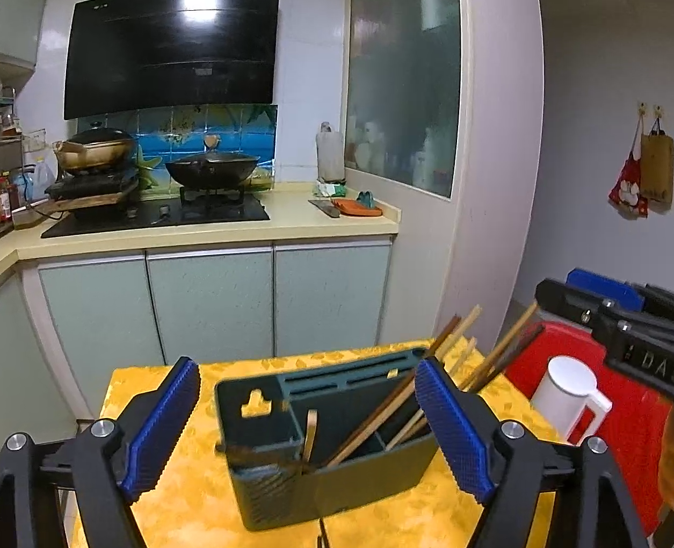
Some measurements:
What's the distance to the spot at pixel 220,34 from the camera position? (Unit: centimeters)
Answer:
The depth is 94.3 centimeters.
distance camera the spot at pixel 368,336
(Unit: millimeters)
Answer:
1182 millimeters, roughly.
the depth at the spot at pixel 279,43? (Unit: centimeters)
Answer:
Roughly 114.4 centimeters.
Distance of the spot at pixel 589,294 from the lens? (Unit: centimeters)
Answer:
Estimated at 13.4 centimeters.
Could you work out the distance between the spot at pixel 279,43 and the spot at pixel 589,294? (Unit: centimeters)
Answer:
My estimate is 145.7 centimeters.
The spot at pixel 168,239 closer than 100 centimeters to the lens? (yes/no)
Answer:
yes
